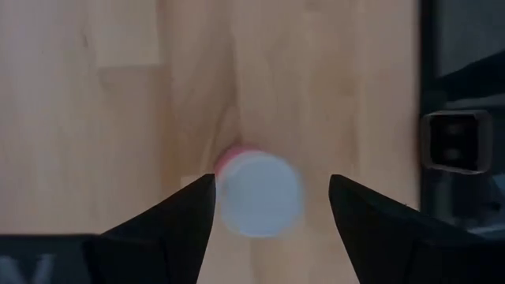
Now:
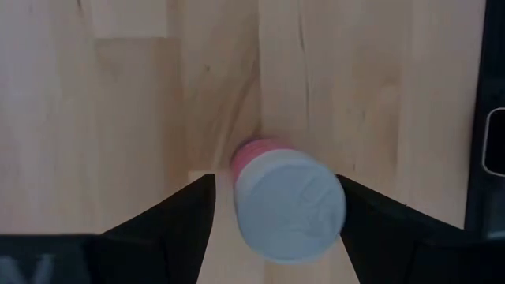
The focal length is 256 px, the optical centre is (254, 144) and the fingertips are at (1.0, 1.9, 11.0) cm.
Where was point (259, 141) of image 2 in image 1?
[239, 148]
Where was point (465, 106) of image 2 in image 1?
[406, 111]
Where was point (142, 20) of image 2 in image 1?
[138, 51]
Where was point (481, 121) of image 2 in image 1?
[423, 123]
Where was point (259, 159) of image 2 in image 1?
[241, 163]
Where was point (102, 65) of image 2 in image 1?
[103, 90]
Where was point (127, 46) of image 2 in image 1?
[125, 73]
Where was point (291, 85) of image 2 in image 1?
[264, 101]
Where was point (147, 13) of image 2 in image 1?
[142, 46]
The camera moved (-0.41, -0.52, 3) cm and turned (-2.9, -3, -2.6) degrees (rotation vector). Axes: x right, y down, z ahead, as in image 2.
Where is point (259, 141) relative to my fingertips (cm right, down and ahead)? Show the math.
In image 1: (239, 148)
Lens distortion: small
With the camera's turn undone = (239, 148) rotated by (2.9, 3, 2.6) degrees = (253, 135)
Shift in x = 253 - 259 = -6 px, too small to triangulate
Depth: about 14.7 cm
Right of the camera = (x - centre x) * depth / focal length = (259 - 254) * 14.7 / 256 = 0.3 cm
Down from the camera = (y - centre y) * depth / focal length = (141 - 144) * 14.7 / 256 = -0.2 cm
From the fingertips = (right, down, depth) - fingertips = (0.3, -0.2, 14.7) - (1.0, 1.9, 11.0) = (-0.7, -2.1, 3.7) cm
Between the fingers? no
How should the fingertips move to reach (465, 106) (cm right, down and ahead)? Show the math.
In image 1: (406, 111)
Lens distortion: small
With the camera's turn undone = (406, 111) rotated by (2.9, 3, 2.6) degrees = (428, 104)
Shift in x = 428 - 465 = -37 px
Pixels from centre = 428 - 254 = 174 px
Depth = (focal length * move right - pixels from centre * move ahead) / shift = (256 * (-0.41) - 174 * 3) / (-37) = (-104.96 - 522) / (-37) = -626.96 / (-37) = 16.9 cm
Right of the camera: about 14.2 cm
Down from the camera: about -2.5 cm
From the fingertips = (right, down, depth) - fingertips = (14.2, -2.5, 16.9) - (1.0, 1.9, 11.0) = (13.2, -4.4, 5.9) cm
Between the fingers? no
